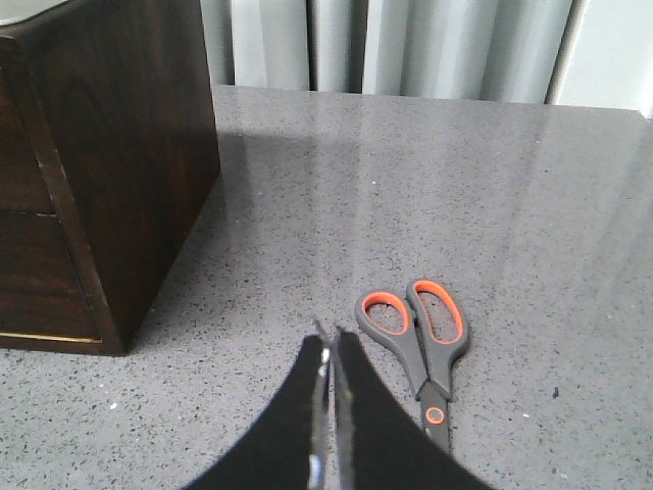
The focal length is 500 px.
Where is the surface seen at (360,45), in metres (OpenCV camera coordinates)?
(0.042, -0.260, 0.690)

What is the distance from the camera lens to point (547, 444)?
292 millimetres

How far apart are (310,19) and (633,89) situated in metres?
0.434

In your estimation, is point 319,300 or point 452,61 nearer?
point 319,300

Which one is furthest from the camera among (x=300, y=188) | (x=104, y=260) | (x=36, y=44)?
(x=300, y=188)

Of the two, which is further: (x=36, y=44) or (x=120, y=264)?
(x=120, y=264)

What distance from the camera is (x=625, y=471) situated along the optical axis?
0.916ft

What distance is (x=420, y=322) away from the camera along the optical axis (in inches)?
13.92

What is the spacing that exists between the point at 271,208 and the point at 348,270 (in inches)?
4.41

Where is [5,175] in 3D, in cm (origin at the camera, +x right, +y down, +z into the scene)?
(-16.2, -3.0, 25.2)

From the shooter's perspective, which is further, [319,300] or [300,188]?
[300,188]

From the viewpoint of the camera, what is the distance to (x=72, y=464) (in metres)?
0.277

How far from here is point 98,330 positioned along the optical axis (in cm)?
31.9

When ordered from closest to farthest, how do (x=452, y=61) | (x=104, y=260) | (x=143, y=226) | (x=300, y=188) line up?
(x=104, y=260) → (x=143, y=226) → (x=300, y=188) → (x=452, y=61)

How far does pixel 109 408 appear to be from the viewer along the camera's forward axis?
0.304 m

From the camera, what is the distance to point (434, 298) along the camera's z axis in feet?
1.265

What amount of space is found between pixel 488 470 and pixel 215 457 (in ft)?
0.498

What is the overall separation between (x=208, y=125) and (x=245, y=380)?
0.866ft

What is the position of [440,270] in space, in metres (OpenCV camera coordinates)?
(0.091, 0.030, 0.413)

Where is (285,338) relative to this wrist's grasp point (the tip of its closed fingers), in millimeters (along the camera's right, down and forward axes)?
(-32, 41, 233)

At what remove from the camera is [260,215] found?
46.9 centimetres

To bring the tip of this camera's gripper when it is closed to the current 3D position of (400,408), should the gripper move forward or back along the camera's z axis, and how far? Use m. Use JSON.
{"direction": "back", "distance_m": 0.035}

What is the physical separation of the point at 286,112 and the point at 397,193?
0.229 m

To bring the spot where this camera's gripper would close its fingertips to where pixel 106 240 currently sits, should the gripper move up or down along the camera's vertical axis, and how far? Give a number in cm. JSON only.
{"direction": "up", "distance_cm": 2.8}

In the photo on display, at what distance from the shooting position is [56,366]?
32.7cm

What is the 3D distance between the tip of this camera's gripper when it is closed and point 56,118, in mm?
200

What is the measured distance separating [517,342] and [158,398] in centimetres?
24.2
